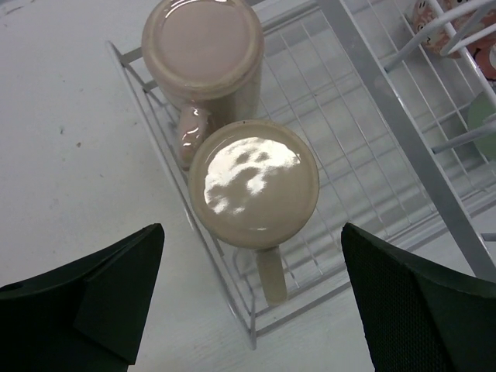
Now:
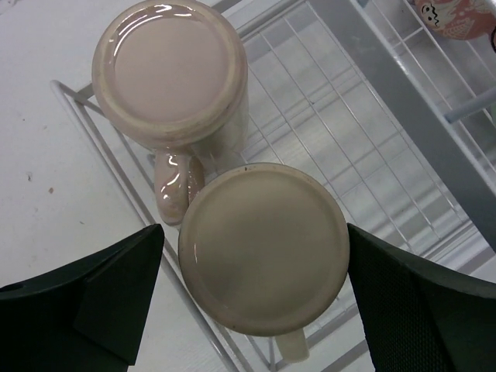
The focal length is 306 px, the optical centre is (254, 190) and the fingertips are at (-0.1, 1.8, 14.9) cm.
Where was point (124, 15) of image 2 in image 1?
out of view
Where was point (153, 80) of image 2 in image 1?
[190, 45]
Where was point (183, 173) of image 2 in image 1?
[201, 126]
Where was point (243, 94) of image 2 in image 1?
[259, 68]
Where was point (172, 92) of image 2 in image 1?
[203, 57]
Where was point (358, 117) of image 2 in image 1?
[355, 115]
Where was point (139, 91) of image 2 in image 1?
[177, 52]
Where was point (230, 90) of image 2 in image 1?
[248, 61]
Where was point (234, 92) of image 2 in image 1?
[251, 64]
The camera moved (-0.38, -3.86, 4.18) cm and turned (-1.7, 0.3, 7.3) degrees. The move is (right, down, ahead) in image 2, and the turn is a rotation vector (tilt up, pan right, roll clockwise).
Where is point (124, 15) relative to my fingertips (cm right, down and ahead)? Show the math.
Same point in image 1: out of view, so can't triangulate
Depth by eye ≈ 15.8 cm
Right of the camera ≈ -6.8 cm
Down from the camera ≈ -9.2 cm
From the fingertips = (right, down, depth) - fingertips = (-6.8, -9.2, 15.8) - (-0.1, 1.8, 14.9) = (-6.7, -11.0, 0.9) cm
If I closed now, would that point be between the fingertips? no
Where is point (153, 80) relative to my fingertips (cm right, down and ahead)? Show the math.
Same point in image 1: (190, 45)
Lens distortion: small
Without the rotation = (190, 45) rotated by (1.7, -0.3, -7.3) degrees = (169, 43)
Parallax in y = 43 - 80 = -37 px
Pixels from centre = 43 - 190 = -147 px
Depth = (focal length × move down - pixels from centre × move ahead) / parallax = (306 × (-3.86) - (-147) × 4.18) / (-37) = (-1181.16 - (-614.46)) / (-37) = -566.7 / (-37) = 15.3 cm
Right of the camera = (x - centre x) × depth / focal length = (153 - 254) × 15.3 / 306 = -5.1 cm
Down from the camera = (y - centre y) × depth / focal length = (80 - 190) × 15.3 / 306 = -5.5 cm
From the fingertips = (right, down, depth) - fingertips = (-5.1, -5.5, 15.3) - (-0.1, 1.8, 14.9) = (-5.0, -7.3, 0.4) cm
If I closed now, would that point be between the fingertips? no
